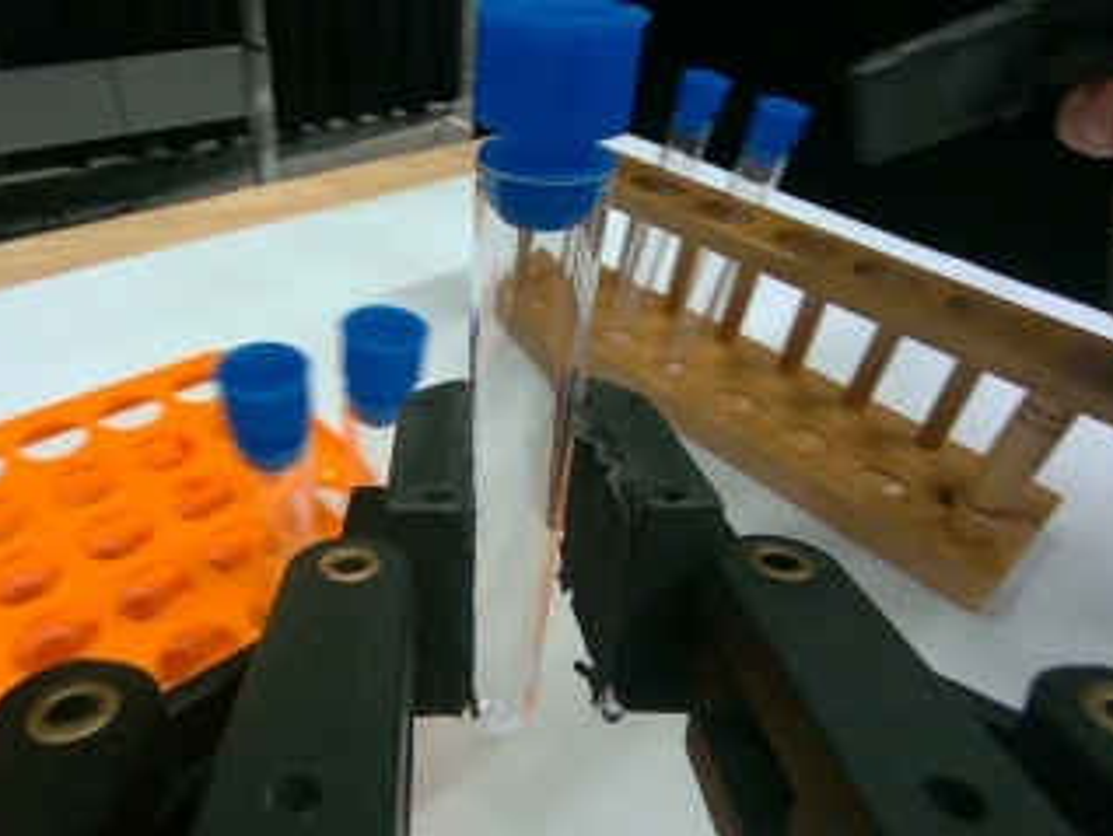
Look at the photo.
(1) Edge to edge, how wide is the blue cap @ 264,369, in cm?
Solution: Around 1.3 centimeters, I'd say.
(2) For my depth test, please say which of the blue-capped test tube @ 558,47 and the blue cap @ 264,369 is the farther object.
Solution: The blue cap is deeper.
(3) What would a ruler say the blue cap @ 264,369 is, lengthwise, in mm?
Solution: 22 millimeters, roughly.
